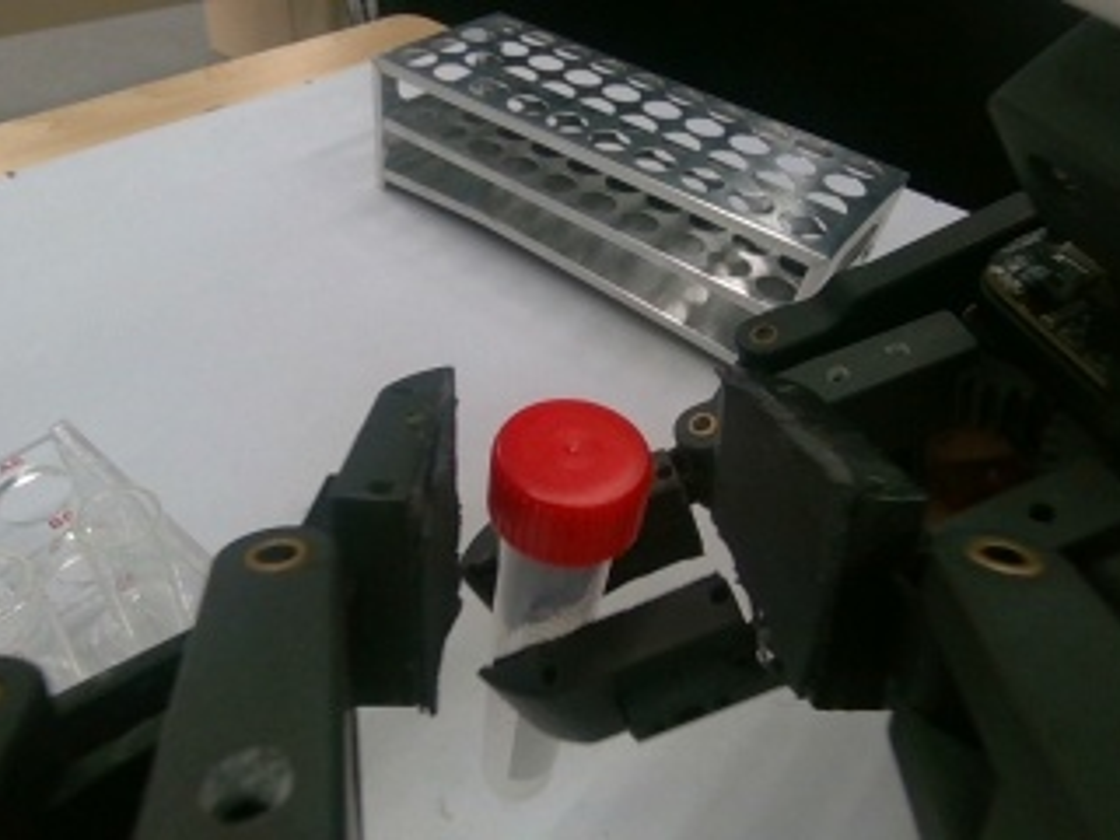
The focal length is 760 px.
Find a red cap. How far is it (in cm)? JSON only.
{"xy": [568, 456], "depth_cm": 10.2}
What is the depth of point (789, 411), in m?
0.09
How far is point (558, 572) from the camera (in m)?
0.10
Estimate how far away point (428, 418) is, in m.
0.09
